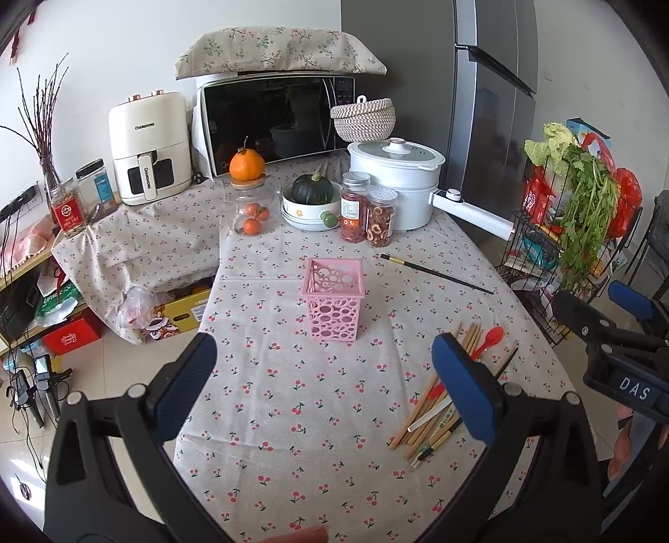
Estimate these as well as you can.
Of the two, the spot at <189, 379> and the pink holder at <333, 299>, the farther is the pink holder at <333, 299>.
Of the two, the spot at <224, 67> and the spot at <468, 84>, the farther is the spot at <468, 84>.
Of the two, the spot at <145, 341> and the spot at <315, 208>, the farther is the spot at <145, 341>.
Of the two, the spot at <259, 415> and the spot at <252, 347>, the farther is the spot at <252, 347>.
